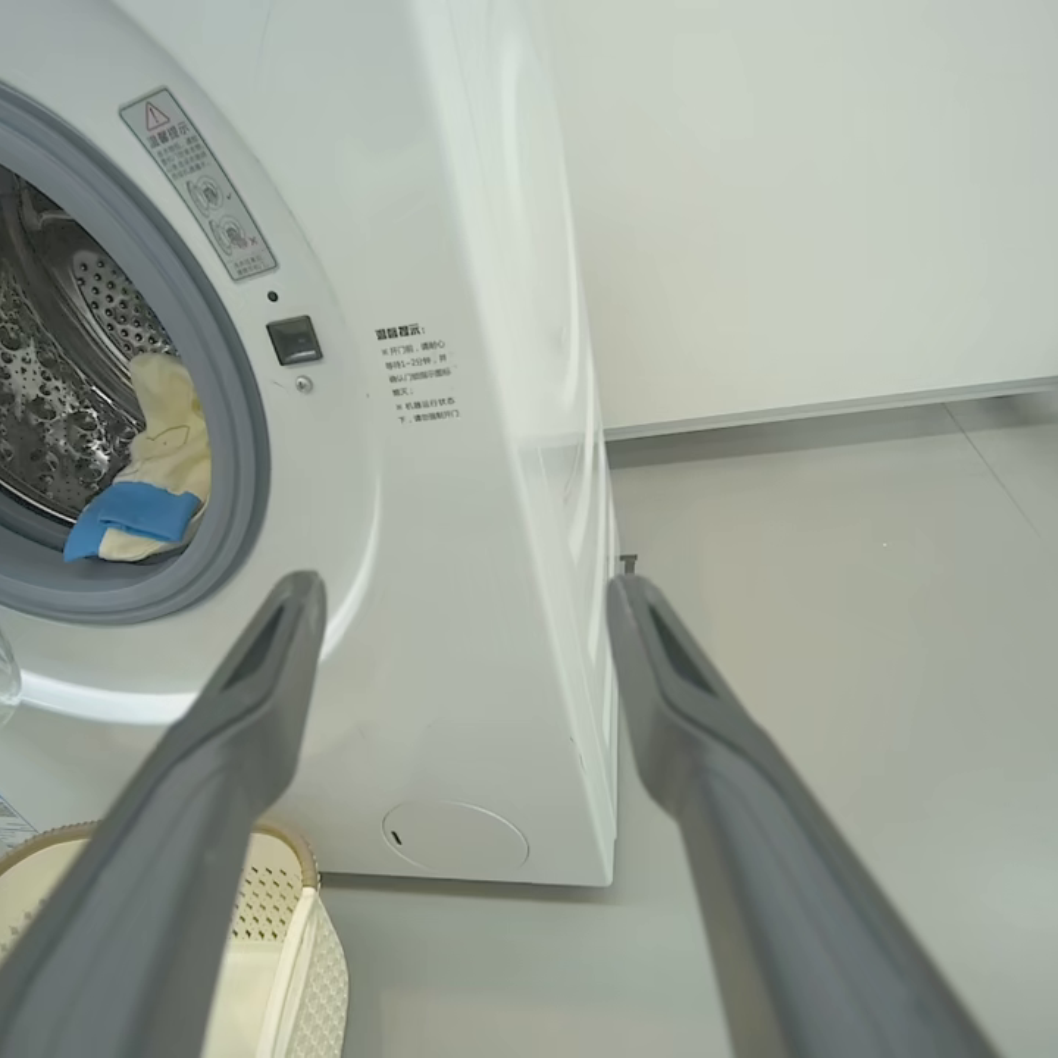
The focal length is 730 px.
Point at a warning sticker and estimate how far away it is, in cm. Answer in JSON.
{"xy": [153, 115], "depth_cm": 27.3}
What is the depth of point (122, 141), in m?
0.28
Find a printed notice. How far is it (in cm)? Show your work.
Location: (420, 384)
Endpoints: (409, 324), (430, 423)
Size in pixels = sqrt((430 - 409)**2 + (423 - 324)**2) = 101 px
Real size ~ 4.2 cm
Depth = focal length * real size / size in pixels = 730 * 4.2 / 101 = 30.4 cm
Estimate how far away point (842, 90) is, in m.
0.69
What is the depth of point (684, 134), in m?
0.73
